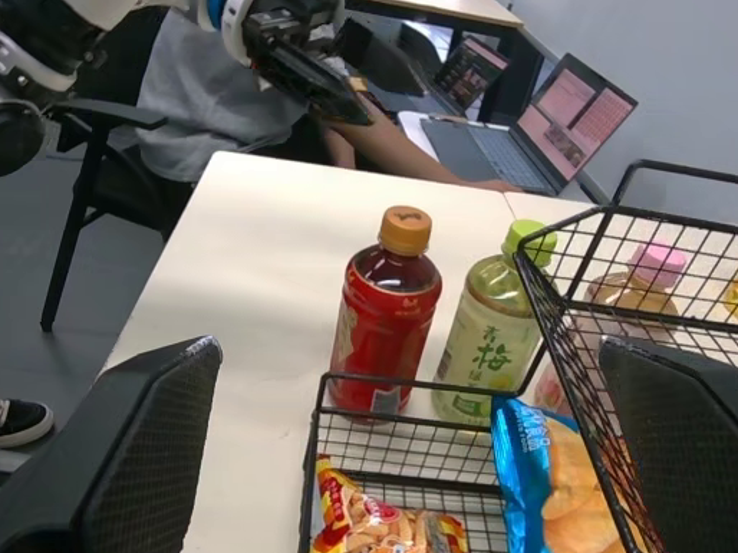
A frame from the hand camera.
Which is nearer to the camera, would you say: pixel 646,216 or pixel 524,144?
pixel 646,216
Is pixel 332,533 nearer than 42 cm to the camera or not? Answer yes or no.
yes
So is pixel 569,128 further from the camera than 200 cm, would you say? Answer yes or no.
no
